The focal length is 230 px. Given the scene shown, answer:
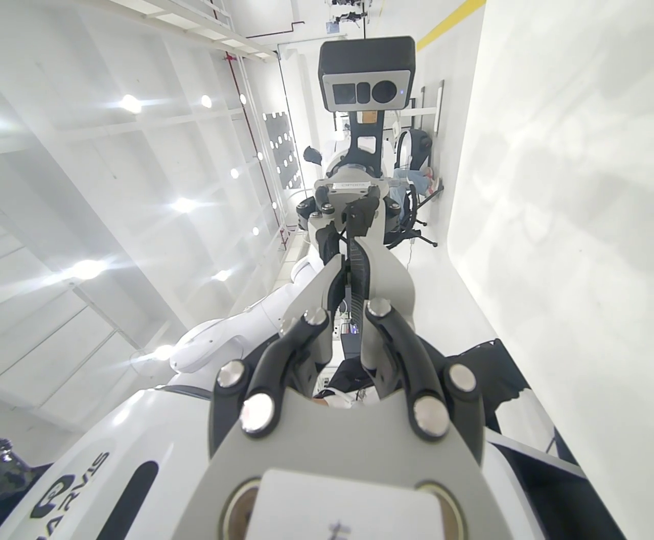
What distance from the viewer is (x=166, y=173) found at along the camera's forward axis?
4.059 m

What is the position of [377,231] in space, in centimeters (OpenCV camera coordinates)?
(2.3, -1.6, 17.1)

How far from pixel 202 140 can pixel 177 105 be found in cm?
66.0

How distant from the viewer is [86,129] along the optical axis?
3.124 meters

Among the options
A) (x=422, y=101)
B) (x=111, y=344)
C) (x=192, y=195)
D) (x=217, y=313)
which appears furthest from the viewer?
(x=217, y=313)

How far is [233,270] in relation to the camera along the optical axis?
211.67 inches

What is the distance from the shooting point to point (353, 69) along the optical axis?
162 millimetres

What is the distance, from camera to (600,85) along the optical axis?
7.55 inches

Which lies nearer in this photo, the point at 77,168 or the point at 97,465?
the point at 97,465

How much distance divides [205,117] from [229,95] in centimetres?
129.0

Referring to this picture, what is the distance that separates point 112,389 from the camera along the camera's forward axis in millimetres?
3317

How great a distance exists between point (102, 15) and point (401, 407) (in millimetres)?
6045

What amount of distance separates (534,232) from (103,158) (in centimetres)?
498.9

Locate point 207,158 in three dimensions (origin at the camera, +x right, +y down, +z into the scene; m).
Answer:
(-2.982, -2.008, 4.867)

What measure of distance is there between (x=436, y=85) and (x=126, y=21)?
16.539 ft

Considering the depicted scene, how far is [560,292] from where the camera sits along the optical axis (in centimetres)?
24.2

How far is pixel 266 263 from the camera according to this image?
6.435 m

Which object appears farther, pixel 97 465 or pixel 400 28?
pixel 400 28

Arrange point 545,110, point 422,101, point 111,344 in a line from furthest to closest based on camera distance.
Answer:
point 111,344 → point 422,101 → point 545,110

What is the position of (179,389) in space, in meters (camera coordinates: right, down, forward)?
(-0.294, 0.240, 0.399)

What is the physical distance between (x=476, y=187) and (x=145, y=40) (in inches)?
243.74

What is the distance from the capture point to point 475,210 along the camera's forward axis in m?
0.404
